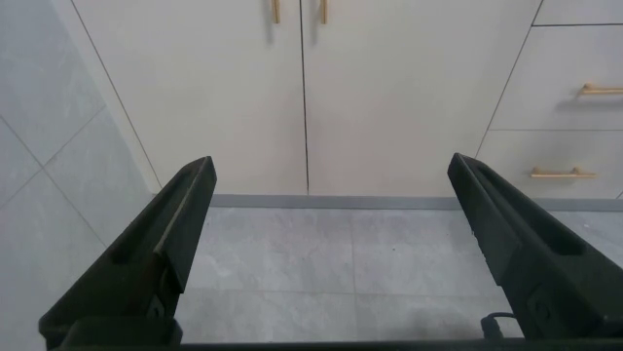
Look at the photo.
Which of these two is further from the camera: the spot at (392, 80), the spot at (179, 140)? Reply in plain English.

The spot at (179, 140) is further.

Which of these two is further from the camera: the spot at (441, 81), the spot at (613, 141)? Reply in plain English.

The spot at (613, 141) is further.

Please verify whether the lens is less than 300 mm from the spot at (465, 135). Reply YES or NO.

NO

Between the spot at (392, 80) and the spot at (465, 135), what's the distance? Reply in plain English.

About 243 mm.

